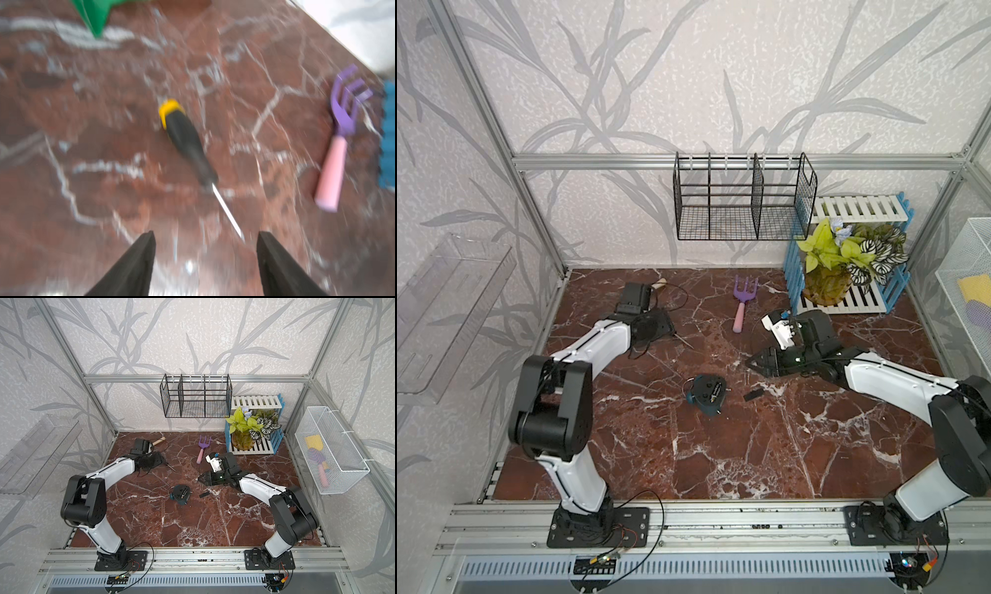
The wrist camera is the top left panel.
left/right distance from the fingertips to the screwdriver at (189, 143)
1.5 cm left
